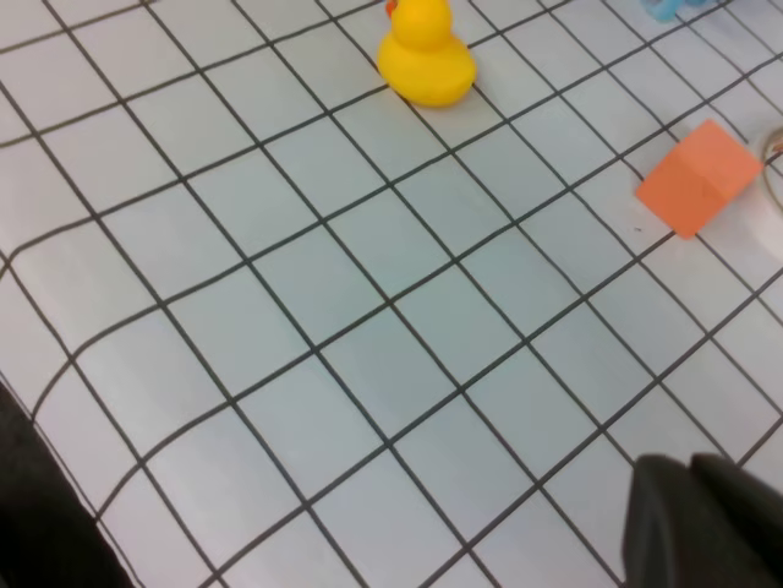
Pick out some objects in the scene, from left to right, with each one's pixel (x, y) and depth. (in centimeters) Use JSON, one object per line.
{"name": "yellow rubber duck", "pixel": [421, 59], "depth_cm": 35.9}
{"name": "orange cube", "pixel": [707, 169], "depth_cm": 35.1}
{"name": "white round container", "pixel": [760, 206], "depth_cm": 38.4}

